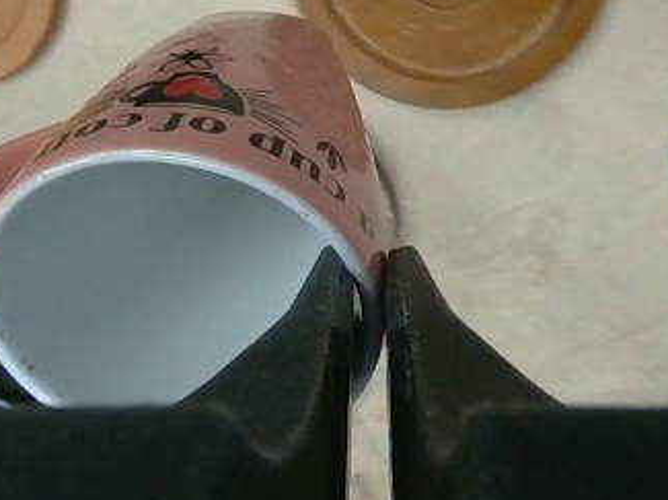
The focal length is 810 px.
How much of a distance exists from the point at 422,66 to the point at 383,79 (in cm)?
1.4

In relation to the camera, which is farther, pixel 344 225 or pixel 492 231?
pixel 492 231

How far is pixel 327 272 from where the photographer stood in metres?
0.13

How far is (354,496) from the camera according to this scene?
38.0 cm

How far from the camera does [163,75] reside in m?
0.14

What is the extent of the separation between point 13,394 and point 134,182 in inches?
10.06

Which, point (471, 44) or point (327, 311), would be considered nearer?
point (327, 311)

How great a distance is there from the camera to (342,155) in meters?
0.14

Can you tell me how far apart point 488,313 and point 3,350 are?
218 mm

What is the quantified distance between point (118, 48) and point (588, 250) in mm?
195

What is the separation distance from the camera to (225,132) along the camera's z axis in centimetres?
12.4

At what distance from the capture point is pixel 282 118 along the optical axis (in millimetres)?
135

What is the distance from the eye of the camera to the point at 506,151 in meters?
0.29

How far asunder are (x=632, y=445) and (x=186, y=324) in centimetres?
14.4

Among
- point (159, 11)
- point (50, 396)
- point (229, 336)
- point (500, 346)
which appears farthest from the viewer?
point (500, 346)

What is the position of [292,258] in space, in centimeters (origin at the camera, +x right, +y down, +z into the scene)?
(-0.9, 0.2, 18.3)

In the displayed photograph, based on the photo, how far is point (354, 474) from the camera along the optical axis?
0.38 m

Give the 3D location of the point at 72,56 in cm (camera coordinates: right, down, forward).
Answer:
(-9.9, -7.4, 30.7)

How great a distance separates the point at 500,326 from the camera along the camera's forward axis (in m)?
0.33

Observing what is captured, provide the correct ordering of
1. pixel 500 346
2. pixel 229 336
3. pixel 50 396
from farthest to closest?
pixel 500 346, pixel 229 336, pixel 50 396

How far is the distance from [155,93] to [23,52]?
0.20 meters

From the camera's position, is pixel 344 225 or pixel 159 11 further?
pixel 159 11

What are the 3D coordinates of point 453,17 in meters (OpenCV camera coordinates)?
(0.041, -0.080, 0.270)
